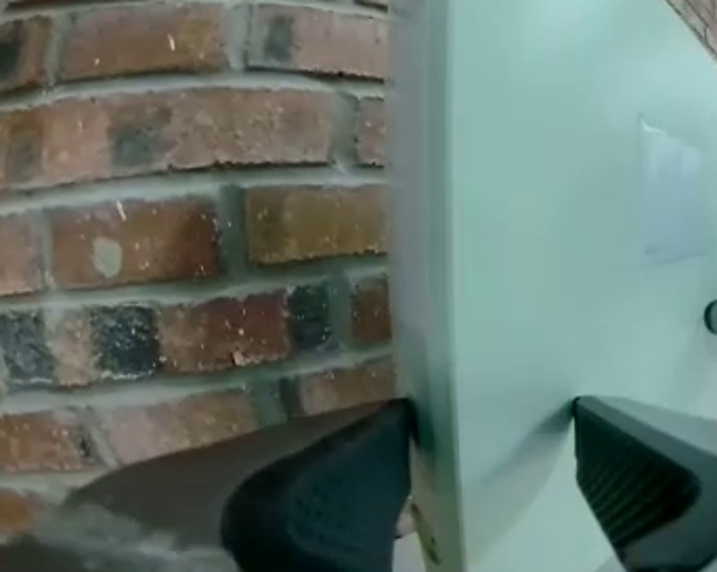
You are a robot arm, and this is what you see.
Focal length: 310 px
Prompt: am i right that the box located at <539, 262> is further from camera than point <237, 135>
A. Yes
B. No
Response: B

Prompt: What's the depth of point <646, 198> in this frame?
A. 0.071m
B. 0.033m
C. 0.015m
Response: A

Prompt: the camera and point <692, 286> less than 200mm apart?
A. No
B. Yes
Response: B

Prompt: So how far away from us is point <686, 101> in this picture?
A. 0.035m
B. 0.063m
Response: B

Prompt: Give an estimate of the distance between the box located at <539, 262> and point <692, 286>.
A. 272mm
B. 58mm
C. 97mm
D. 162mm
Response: C

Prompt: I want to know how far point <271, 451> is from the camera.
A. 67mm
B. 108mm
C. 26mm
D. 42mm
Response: A

